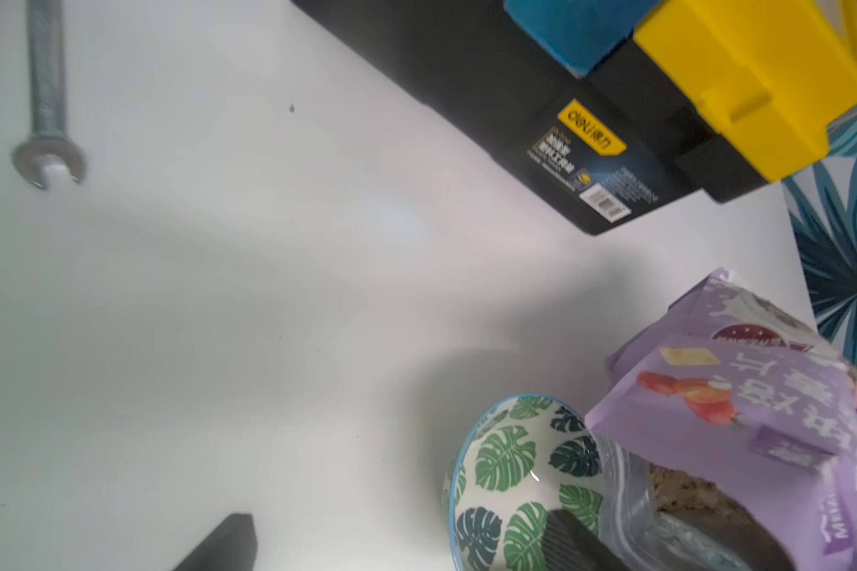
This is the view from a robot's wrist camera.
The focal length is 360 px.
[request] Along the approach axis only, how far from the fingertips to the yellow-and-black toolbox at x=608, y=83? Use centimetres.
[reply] I'd say 20.2 cm.
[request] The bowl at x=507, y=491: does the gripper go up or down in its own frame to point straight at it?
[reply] In the end effector's frame, pointing straight at the bowl at x=507, y=491 requires the gripper to move down.
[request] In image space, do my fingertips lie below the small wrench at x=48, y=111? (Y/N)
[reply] Y.
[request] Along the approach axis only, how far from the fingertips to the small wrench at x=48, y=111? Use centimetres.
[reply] I'd say 15.1 cm.
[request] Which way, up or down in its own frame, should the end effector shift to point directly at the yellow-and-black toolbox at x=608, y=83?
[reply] In the gripper's frame, the vertical direction toward the yellow-and-black toolbox at x=608, y=83 is up.
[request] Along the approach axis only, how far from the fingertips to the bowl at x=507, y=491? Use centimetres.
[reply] I'd say 10.6 cm.
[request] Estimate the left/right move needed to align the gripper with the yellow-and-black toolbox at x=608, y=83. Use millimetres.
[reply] 132 mm right to line up with the yellow-and-black toolbox at x=608, y=83.
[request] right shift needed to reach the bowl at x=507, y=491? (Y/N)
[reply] Y
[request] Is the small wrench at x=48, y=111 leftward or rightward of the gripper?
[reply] Hmm, left.
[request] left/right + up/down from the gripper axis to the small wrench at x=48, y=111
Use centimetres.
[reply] The sideways and vertical offset from the gripper's axis to the small wrench at x=48, y=111 is 18.2 cm left and 9.5 cm up.
